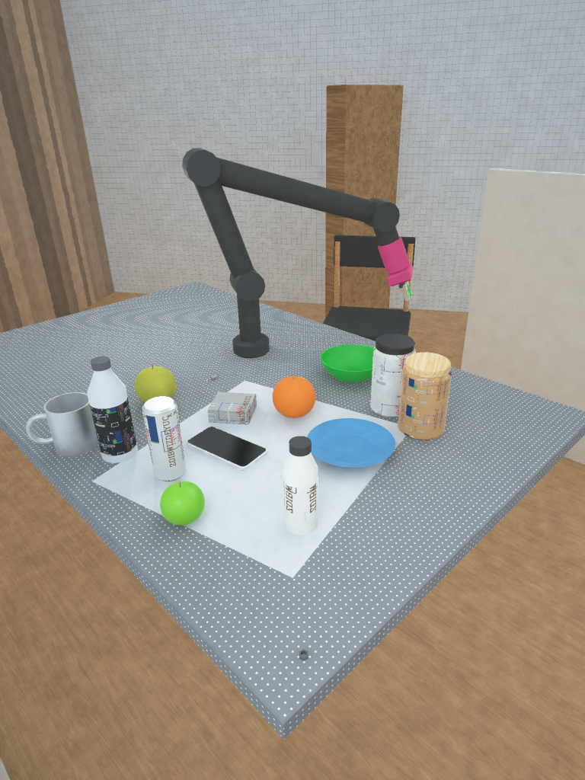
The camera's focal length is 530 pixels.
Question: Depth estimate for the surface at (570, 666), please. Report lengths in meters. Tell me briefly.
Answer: Somewhere near 1.54m.

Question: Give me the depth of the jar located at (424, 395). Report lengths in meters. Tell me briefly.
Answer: 0.91m, roughly.

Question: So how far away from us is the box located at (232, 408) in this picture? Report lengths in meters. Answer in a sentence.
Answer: It's about 1.01m away.

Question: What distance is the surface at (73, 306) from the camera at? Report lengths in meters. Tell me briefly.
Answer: Close to 4.29m.

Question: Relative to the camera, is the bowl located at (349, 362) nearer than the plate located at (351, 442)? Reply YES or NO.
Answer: NO

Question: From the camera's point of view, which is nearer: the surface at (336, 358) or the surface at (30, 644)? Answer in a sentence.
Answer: The surface at (336, 358) is closer.

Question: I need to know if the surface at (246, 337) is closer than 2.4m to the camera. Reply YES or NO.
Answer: YES

